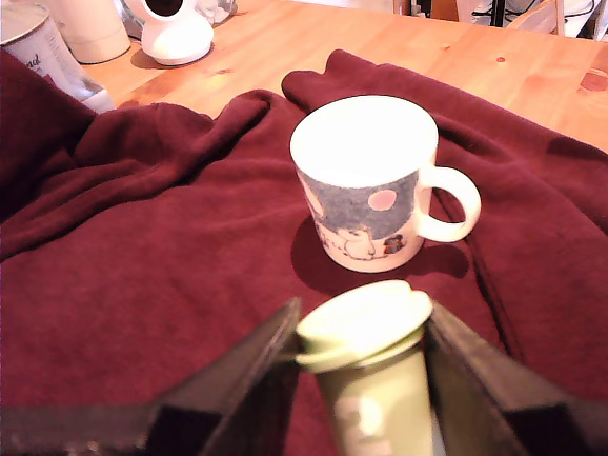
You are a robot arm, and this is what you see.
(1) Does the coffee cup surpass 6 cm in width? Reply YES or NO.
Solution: YES.
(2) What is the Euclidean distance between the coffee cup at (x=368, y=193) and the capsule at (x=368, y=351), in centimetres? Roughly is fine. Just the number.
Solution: 15
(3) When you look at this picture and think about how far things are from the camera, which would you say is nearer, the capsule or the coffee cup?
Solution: capsule
